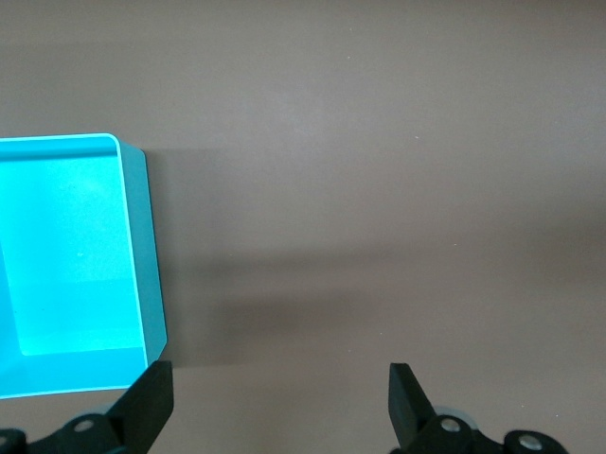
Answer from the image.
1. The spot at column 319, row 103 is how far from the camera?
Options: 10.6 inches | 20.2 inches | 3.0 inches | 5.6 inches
20.2 inches
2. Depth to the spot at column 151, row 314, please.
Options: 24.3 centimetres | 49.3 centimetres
49.3 centimetres
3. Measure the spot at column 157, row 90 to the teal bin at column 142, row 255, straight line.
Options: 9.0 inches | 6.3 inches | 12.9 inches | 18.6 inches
9.0 inches
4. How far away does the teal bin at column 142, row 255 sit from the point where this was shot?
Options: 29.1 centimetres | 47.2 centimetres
47.2 centimetres
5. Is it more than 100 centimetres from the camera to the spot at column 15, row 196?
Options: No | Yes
No
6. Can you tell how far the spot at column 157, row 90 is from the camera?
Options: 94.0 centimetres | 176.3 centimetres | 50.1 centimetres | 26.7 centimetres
50.1 centimetres
